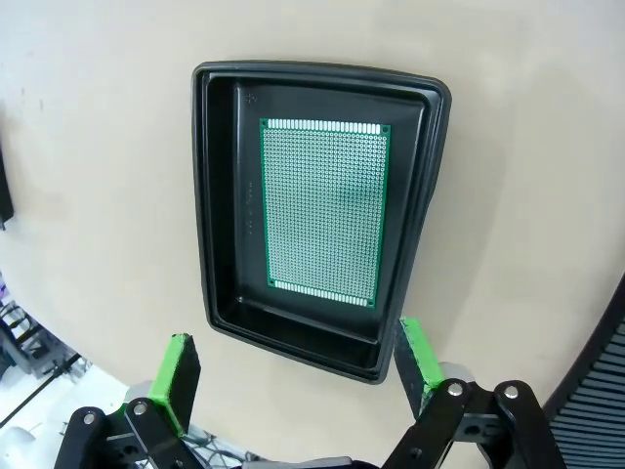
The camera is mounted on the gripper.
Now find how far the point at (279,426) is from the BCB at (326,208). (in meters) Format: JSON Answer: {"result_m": 0.254}
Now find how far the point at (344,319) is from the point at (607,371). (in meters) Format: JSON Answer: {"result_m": 0.195}
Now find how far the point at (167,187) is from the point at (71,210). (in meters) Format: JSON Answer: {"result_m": 0.167}
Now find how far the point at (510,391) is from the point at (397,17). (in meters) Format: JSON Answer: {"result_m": 0.176}
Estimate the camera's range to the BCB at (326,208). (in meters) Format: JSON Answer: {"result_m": 0.214}
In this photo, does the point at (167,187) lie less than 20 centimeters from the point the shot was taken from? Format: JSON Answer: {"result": false}
